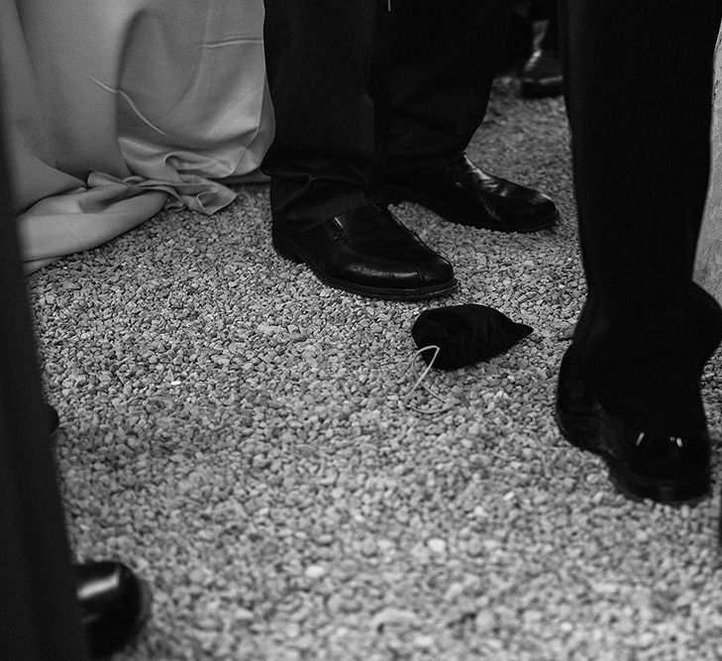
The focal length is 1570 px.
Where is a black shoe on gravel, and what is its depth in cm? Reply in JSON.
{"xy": [633, 447], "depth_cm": 180.6}
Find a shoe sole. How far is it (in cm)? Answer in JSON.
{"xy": [364, 289], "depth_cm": 224.4}
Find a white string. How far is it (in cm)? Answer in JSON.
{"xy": [423, 385], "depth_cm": 203.3}
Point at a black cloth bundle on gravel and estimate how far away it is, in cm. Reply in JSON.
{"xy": [465, 334], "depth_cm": 205.1}
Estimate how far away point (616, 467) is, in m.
1.846
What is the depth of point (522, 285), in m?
2.292
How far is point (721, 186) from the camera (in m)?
2.128
